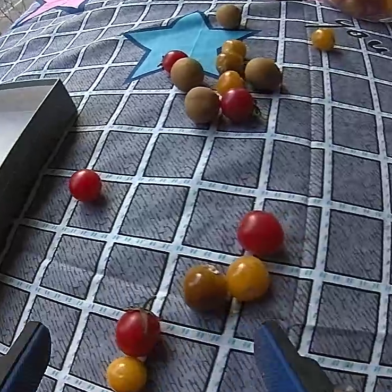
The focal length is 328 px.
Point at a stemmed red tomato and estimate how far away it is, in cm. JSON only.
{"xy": [137, 332], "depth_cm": 14.9}
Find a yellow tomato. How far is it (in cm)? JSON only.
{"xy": [126, 375], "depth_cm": 14.5}
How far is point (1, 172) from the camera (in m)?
0.20
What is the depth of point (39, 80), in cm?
24.0
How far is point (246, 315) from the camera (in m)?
0.15
